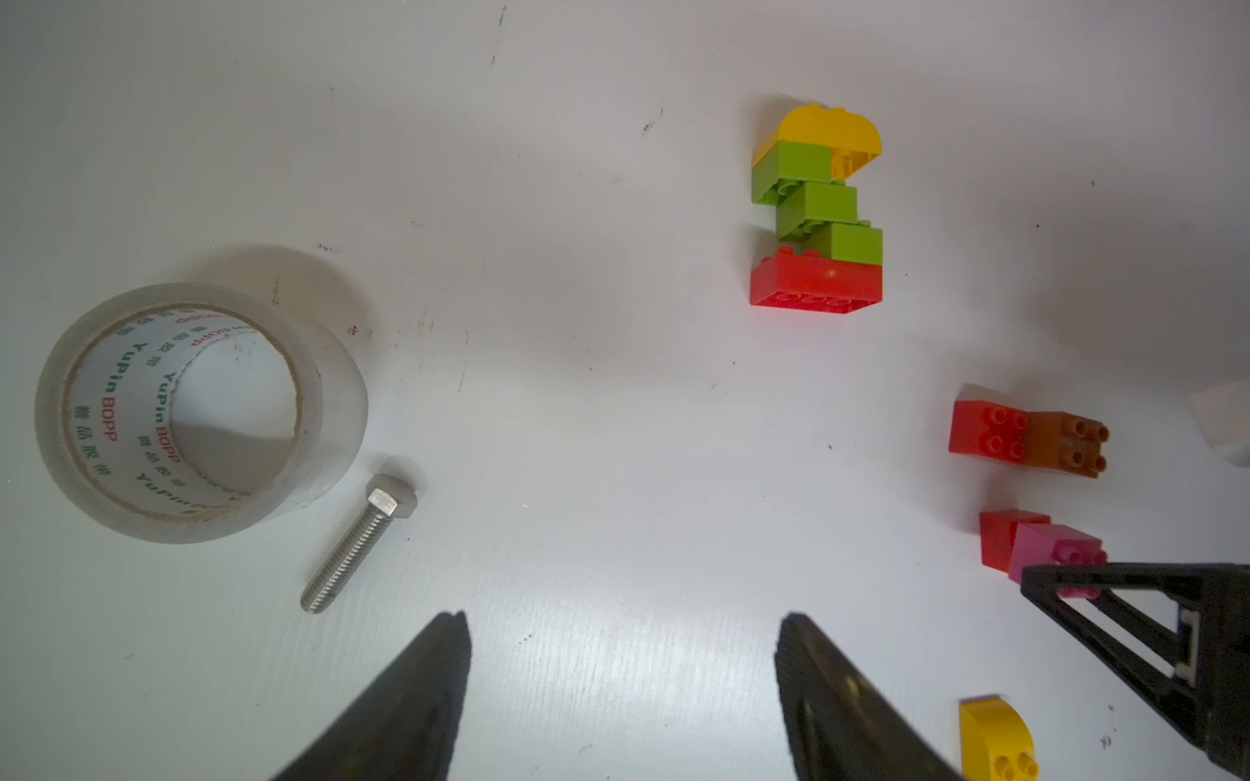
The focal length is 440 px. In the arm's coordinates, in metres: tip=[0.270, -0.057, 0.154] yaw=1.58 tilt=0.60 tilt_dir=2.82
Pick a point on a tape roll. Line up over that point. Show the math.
Tape roll: at (119, 465)
Going straight down, the gripper lands at: (565, 515)
Error right in the picture ≈ -0.181 m
Error up in the picture ≈ 0.031 m
Picture right, in the arm's axes = (cos(yaw), sin(yaw)) = (cos(1.58), sin(1.58)) = (-0.009, 1.000)
Picture up, in the arm's axes = (-sin(yaw), cos(yaw)) = (-1.000, -0.009)
Move = error right × picture right + error up × picture up = -0.181 × (-0.009, 1.000) + 0.031 × (-1.000, -0.009) = (-0.029, -0.181) m
Target = tip + move = (0.270, -0.057) + (-0.029, -0.181) = (0.241, -0.238) m
Distance to move = √((-0.029)² + (-0.181)²) = 0.183 m
Already lined up (within 0.02 m)? 0.183 ≥ 0.02, so no
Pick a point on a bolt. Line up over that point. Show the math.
Bolt: at (388, 494)
Going straight down, the gripper lands at: (565, 515)
Error right in the picture ≈ -0.083 m
Error up in the picture ≈ 0.015 m
Picture right, in the arm's axes = (cos(yaw), sin(yaw)) = (cos(1.58), sin(1.58)) = (-0.009, 1.000)
Picture up, in the arm's axes = (-sin(yaw), cos(yaw)) = (-1.000, -0.009)
Move = error right × picture right + error up × picture up = -0.083 × (-0.009, 1.000) + 0.015 × (-1.000, -0.009) = (-0.014, -0.083) m
Target = tip + move = (0.270, -0.057) + (-0.014, -0.083) = (0.256, -0.140) m
Distance to move = √((-0.014)² + (-0.083)²) = 0.084 m
Already lined up (within 0.02 m)? 0.084 ≥ 0.02, so no
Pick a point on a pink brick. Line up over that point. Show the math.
Pink brick: at (1048, 543)
Going straight down, the gripper lands at: (565, 515)
Error right in the picture ≈ 0.264 m
Error up in the picture ≈ -0.017 m
Picture right, in the arm's axes = (cos(yaw), sin(yaw)) = (cos(1.58), sin(1.58)) = (-0.009, 1.000)
Picture up, in the arm's axes = (-sin(yaw), cos(yaw)) = (-1.000, -0.009)
Move = error right × picture right + error up × picture up = 0.264 × (-0.009, 1.000) + (-0.017) × (-1.000, -0.009) = (0.015, 0.264) m
Target = tip + move = (0.270, -0.057) + (0.015, 0.264) = (0.285, 0.207) m
Distance to move = √(0.015² + 0.264²) = 0.264 m
Already lined up (within 0.02 m)? 0.264 ≥ 0.02, so no
